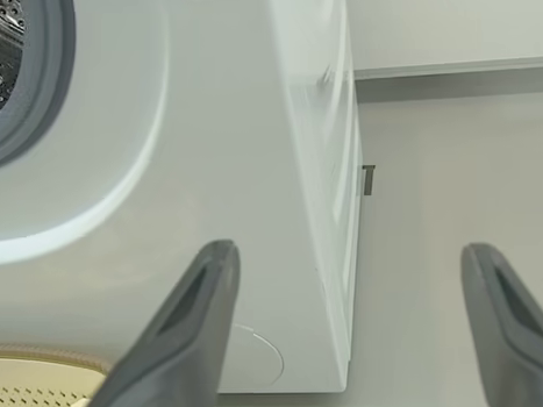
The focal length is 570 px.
Question: Tell me the distance from the viewpoint to the spot at (338, 94).
Answer: Its depth is about 59.2cm.

Question: Depth reading at the spot at (198, 220)?
Answer: About 41.5cm from the camera.

Question: What's the 3D distance the spot at (426, 272) to the spot at (115, 127)?
Answer: I get 42.3cm.

Question: Depth to the spot at (508, 187), please.
Answer: Roughly 77.4cm.

Question: camera to the spot at (252, 9) longer than camera to the spot at (304, 175)? True or false?
Answer: false

